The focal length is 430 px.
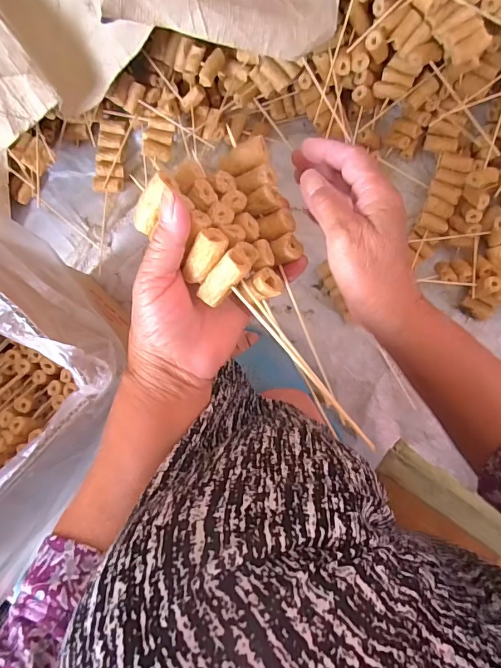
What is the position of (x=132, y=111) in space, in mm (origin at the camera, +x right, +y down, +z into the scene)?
(-157, -297, 580)

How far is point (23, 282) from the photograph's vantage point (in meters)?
0.314

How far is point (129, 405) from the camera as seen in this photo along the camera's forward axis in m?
0.278

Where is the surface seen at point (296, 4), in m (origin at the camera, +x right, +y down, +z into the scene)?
(0.050, -0.358, 0.472)

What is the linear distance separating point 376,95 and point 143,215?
15.88 inches

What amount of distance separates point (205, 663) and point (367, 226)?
238mm

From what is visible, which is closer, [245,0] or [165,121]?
[245,0]

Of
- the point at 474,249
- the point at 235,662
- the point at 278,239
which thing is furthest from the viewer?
the point at 474,249

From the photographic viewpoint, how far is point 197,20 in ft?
1.449

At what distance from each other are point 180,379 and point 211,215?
0.360 feet

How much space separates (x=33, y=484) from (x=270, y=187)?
0.886 feet

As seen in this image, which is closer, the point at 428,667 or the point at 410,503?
the point at 428,667

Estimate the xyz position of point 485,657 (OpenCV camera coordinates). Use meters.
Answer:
(0.111, 0.153, 0.206)

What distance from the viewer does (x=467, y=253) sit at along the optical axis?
57.1 centimetres

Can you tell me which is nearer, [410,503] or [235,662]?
[235,662]

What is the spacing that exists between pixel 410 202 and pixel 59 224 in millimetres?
497

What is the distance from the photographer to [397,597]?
17.6 cm

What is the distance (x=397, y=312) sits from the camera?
0.278 meters

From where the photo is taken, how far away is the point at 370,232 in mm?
275

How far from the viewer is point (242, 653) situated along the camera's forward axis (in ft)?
0.433

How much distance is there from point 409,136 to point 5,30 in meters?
0.491

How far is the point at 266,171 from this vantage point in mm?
306

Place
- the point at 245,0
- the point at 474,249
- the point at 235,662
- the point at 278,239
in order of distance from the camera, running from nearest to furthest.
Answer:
1. the point at 235,662
2. the point at 278,239
3. the point at 245,0
4. the point at 474,249
